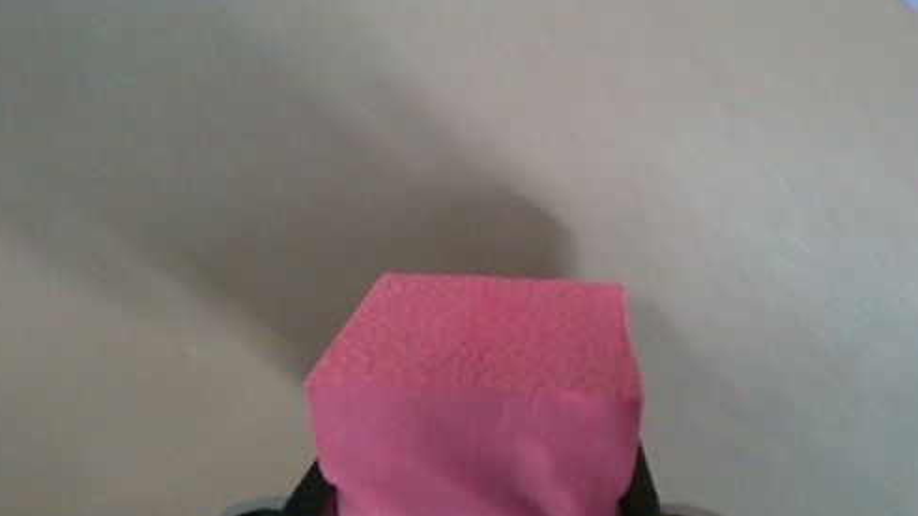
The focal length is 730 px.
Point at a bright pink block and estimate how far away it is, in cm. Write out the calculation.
Pixel: (477, 402)
Endpoints: (322, 465), (632, 465)
Size in the image = 632 - 322 = 310 px
Real size ≈ 5.4 cm
Distance from the camera = focal length · real size / size in the image = 730 · 5.4 / 310 = 12.7 cm
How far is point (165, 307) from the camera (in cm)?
20.6
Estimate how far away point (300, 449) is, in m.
0.216
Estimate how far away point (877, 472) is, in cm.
21.7
